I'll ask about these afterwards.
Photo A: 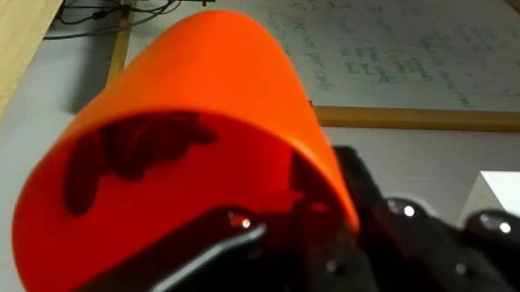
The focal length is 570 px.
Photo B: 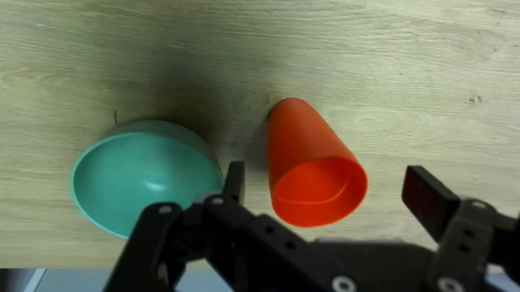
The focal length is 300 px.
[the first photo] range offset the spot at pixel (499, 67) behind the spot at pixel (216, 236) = 1.2 m
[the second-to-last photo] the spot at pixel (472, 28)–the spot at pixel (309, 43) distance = 0.4 m
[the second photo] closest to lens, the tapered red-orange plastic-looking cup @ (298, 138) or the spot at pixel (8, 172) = the tapered red-orange plastic-looking cup @ (298, 138)
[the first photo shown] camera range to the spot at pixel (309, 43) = 1.3 m
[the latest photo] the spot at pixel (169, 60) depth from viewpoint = 0.3 m
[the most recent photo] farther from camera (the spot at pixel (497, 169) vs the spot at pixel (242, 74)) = the spot at pixel (497, 169)
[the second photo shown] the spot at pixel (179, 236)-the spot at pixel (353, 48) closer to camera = the spot at pixel (179, 236)
